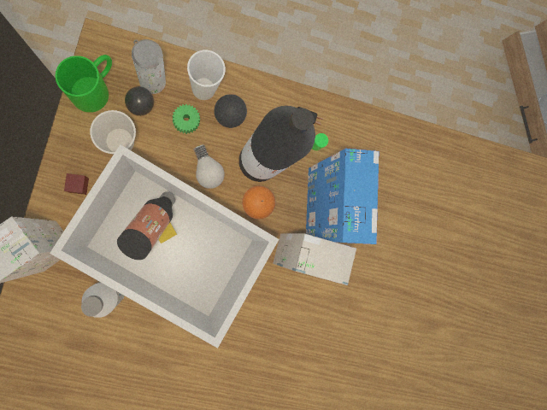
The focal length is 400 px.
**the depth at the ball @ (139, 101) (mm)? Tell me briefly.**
Its depth is about 737 mm.

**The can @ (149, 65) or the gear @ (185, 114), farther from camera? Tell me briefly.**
It would be the gear.

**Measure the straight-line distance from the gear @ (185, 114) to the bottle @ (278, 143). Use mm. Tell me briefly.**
It comes to 291 mm.

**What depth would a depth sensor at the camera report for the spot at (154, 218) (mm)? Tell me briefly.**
676 mm from the camera.

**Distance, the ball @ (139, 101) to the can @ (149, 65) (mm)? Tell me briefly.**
Roughly 91 mm in a straight line.

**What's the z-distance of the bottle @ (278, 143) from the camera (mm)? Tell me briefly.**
The camera is 580 mm from the bottle @ (278, 143).

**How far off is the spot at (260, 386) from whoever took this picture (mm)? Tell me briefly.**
804 mm, roughly.

